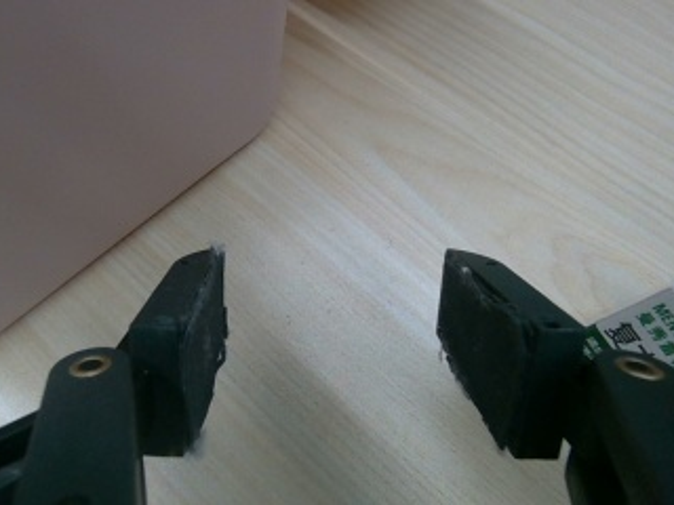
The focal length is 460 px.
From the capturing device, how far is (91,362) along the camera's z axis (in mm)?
65

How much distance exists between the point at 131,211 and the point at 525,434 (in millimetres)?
123

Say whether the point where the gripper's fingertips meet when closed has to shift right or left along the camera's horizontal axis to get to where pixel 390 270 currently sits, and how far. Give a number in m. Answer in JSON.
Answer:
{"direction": "right", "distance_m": 0.021}

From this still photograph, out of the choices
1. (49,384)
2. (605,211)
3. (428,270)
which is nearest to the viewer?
(49,384)

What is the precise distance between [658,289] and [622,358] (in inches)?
5.22

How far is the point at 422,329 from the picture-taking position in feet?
0.510

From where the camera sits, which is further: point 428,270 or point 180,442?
point 428,270

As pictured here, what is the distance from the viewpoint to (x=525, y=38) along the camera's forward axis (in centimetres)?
23.4

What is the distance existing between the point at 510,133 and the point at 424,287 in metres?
0.086

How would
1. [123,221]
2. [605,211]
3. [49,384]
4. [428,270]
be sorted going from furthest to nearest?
[605,211] > [428,270] > [123,221] > [49,384]

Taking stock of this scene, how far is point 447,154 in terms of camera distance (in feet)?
0.627

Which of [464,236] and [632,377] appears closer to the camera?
[632,377]

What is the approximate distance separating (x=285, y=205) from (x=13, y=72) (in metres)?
0.097

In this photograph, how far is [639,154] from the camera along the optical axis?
210 mm

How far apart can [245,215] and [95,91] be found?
6.9 centimetres

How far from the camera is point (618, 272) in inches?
7.10

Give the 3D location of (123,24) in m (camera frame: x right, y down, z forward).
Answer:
(-0.047, -0.051, 0.096)

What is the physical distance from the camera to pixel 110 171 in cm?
12.2

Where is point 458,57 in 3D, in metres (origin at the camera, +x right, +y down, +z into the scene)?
(0.056, -0.091, 0.219)

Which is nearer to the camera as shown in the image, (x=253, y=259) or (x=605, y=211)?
(x=253, y=259)

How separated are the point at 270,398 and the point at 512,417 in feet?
0.260

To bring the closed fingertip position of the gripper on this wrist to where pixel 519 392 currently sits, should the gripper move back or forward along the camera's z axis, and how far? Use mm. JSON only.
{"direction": "back", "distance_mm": 38}

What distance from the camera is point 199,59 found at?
123mm

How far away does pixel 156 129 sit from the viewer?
0.416 feet

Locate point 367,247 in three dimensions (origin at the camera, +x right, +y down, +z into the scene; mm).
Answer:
(10, -2, 166)

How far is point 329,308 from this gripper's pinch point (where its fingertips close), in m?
0.042

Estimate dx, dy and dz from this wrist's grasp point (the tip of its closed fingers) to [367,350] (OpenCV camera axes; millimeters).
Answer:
(12, 25, 36)
